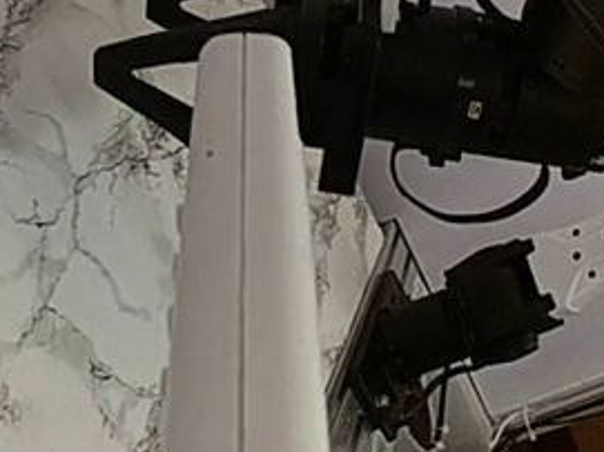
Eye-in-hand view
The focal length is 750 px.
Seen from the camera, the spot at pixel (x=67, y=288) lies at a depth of 31.4 centimetres.
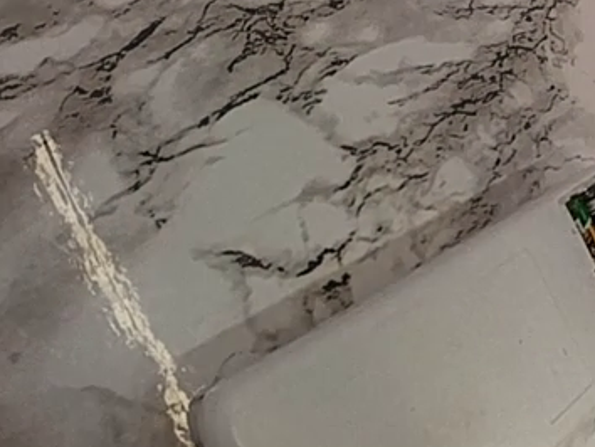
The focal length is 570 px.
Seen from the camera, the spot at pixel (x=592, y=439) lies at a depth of 13.6 centimetres.
